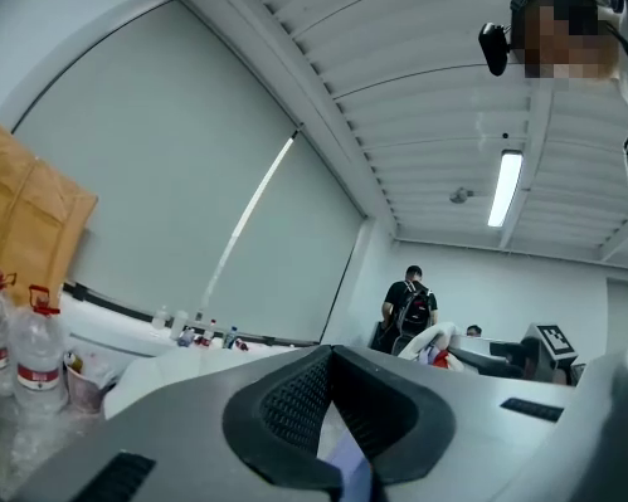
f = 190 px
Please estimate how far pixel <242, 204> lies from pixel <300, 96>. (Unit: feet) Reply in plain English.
Looks like 4.2 feet.
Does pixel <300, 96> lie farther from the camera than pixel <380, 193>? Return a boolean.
False
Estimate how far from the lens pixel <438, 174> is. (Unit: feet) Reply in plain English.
It's roughly 7.0 feet from the lens.
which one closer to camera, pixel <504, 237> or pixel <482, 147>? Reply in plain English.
Pixel <482, 147>.
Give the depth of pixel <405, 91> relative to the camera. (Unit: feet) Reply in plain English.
The camera is 4.6 feet from pixel <405, 91>.
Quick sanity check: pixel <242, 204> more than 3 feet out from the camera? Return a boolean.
True
